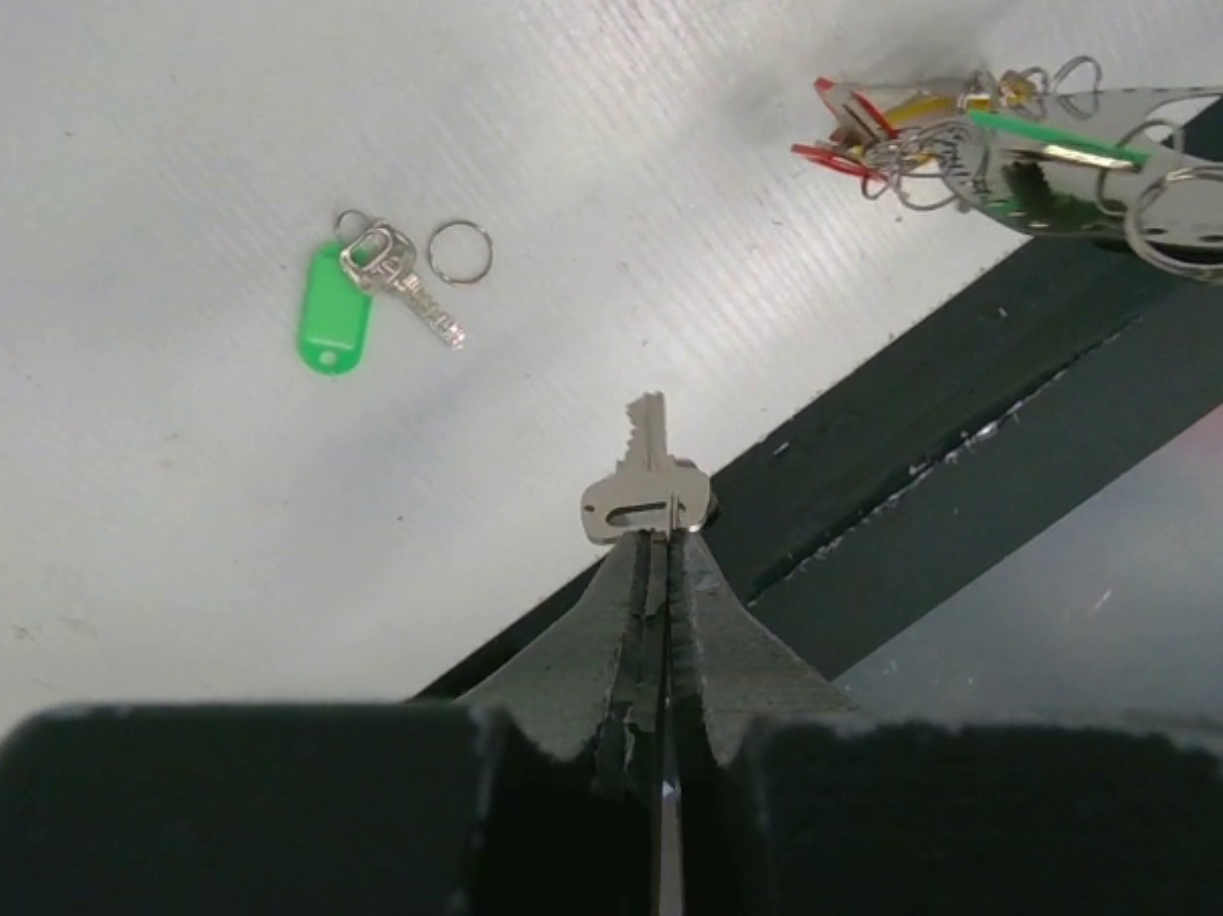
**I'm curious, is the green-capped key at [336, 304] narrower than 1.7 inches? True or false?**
true

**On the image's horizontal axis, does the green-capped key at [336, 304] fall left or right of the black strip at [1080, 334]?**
left

